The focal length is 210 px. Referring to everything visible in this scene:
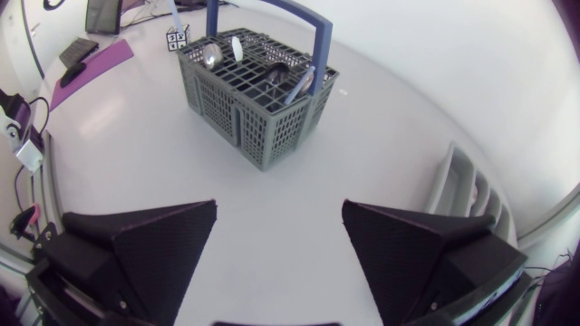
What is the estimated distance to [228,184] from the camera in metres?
0.28

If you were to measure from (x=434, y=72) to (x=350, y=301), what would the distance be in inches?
25.56

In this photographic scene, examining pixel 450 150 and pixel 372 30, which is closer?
pixel 450 150

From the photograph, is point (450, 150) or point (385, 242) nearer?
point (385, 242)

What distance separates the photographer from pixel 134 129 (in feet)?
1.03

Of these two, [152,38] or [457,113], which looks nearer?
[457,113]

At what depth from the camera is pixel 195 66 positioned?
0.25 metres

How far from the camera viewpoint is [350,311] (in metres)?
0.20

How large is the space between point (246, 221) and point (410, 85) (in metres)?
0.63

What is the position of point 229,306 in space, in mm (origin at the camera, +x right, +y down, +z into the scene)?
(-61, 182, 188)

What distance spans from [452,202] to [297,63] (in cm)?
40.4

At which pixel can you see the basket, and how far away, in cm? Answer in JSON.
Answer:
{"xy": [254, 100], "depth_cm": 21.7}

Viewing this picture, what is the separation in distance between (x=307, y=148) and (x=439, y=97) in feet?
1.73

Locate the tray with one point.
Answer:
(462, 181)

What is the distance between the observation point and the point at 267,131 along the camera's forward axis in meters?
0.23

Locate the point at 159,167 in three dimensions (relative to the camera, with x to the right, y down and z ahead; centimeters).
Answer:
(-19.1, 2.4, 28.0)

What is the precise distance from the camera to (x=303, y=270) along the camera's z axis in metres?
0.23

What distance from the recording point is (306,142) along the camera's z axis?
1.143 feet

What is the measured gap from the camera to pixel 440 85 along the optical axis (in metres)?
0.48
